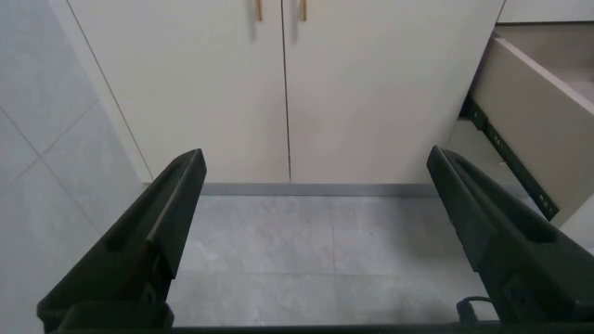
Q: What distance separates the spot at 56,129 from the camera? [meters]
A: 0.606 m.
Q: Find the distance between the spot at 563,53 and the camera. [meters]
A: 0.712 m.
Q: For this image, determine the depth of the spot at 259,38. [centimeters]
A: 62.2 cm.
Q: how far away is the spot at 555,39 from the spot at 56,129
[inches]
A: 43.4 in.
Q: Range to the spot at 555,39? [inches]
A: 26.8 in.
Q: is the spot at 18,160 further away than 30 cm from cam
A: Yep.
